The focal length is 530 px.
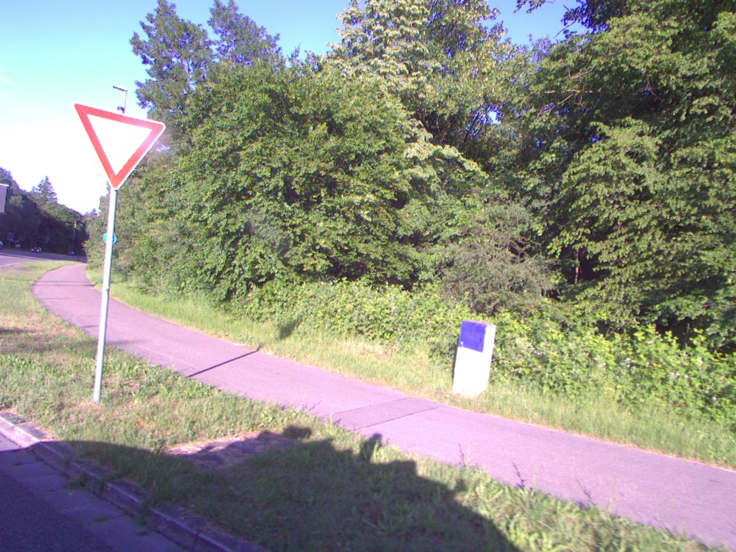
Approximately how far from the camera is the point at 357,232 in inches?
595

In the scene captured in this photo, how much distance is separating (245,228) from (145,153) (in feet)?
31.0

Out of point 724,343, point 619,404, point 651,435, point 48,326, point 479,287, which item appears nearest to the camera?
point 651,435

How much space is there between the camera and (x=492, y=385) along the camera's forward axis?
28.2ft

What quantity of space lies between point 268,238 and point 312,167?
83.3 inches

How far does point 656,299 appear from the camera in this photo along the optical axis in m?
11.2

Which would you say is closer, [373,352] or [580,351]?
[580,351]

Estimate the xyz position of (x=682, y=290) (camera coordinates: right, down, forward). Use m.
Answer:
(6.65, 0.29, 11.01)

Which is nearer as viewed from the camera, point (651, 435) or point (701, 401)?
point (651, 435)

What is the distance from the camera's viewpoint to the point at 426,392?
7.82 meters

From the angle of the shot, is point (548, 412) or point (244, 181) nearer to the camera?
point (548, 412)

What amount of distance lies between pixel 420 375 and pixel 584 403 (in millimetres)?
2590

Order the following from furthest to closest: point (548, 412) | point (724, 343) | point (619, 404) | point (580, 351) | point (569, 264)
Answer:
point (569, 264) → point (724, 343) → point (580, 351) → point (619, 404) → point (548, 412)

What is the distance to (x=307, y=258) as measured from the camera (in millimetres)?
15928

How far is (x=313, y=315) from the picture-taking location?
12457 millimetres

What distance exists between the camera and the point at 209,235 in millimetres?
16969

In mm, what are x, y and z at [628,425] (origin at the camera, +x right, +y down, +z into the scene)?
(3323, 1833, 6597)

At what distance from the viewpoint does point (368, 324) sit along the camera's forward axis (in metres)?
11.2

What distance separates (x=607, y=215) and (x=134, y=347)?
37.2 ft

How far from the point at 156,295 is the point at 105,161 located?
622 inches

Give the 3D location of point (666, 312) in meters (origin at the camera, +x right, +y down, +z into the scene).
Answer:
(5.86, 0.70, 10.21)

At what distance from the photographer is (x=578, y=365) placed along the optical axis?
8.16m

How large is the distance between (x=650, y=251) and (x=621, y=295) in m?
1.21
